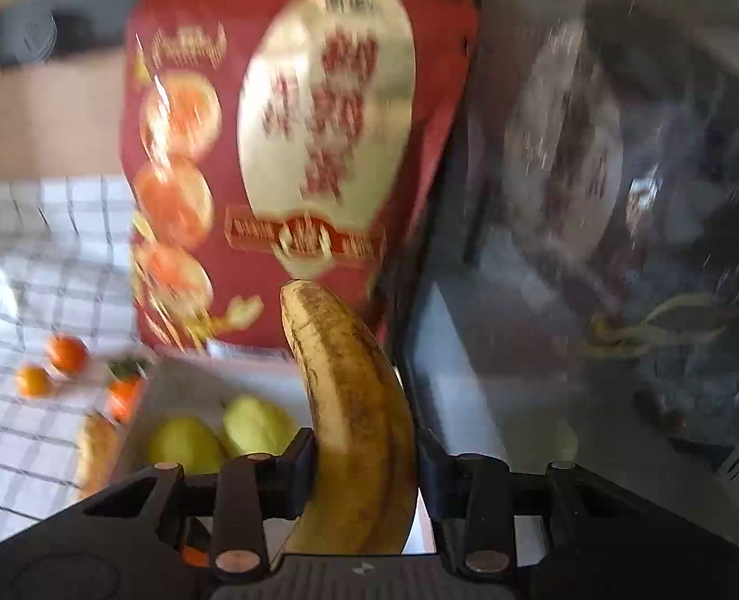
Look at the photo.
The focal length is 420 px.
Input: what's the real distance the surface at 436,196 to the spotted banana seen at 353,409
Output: about 0.248 metres
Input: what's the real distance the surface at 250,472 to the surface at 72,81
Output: about 0.456 metres
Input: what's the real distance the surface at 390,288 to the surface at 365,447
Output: about 0.241 metres
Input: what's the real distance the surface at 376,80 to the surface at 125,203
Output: about 0.292 metres
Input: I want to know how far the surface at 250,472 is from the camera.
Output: about 0.083 metres
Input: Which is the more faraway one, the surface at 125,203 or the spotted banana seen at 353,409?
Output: the surface at 125,203
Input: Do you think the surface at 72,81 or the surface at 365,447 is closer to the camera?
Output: the surface at 365,447
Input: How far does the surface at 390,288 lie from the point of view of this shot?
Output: about 0.346 metres
